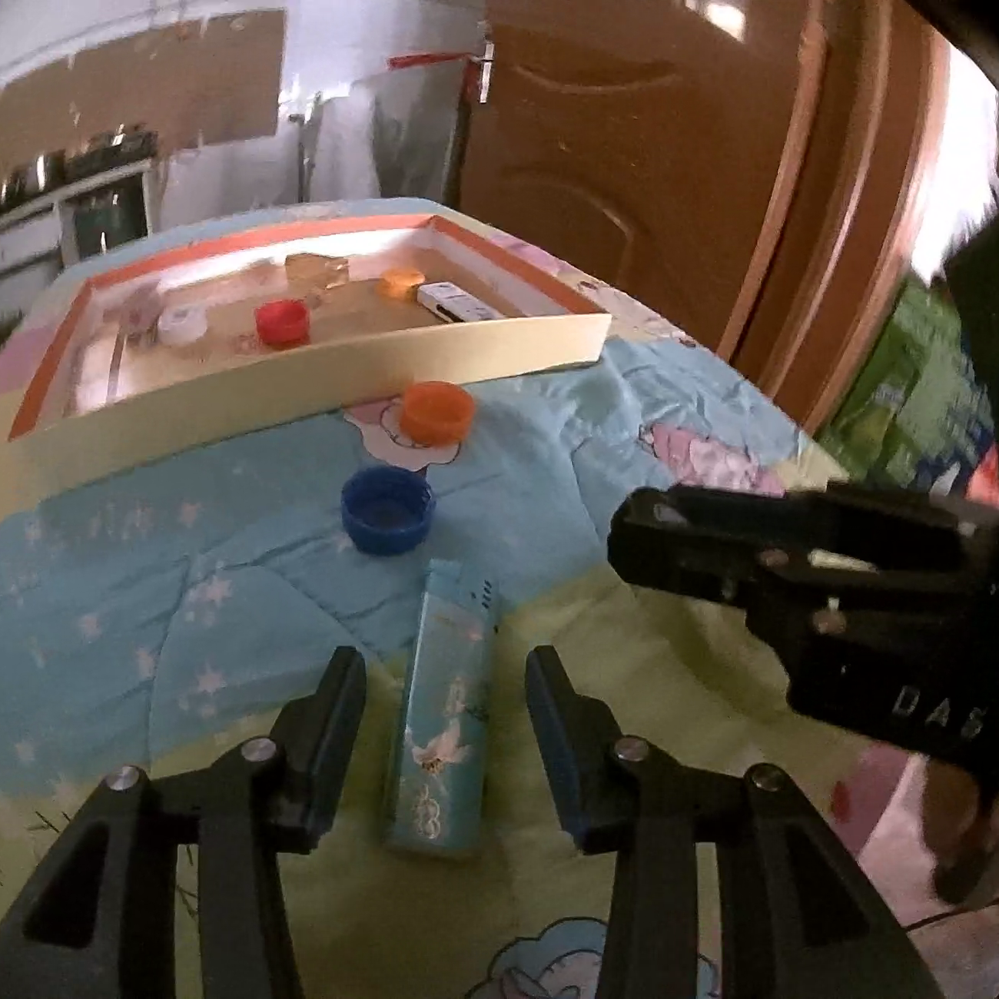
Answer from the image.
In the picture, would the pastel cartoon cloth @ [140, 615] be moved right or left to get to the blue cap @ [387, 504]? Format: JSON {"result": "right"}
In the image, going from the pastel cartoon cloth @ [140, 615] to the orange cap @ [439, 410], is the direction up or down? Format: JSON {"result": "up"}
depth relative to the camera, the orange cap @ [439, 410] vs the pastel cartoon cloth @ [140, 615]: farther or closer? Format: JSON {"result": "farther"}
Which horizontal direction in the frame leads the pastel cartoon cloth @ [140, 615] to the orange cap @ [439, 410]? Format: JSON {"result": "right"}
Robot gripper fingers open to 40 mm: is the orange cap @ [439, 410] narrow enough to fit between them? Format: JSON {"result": true}
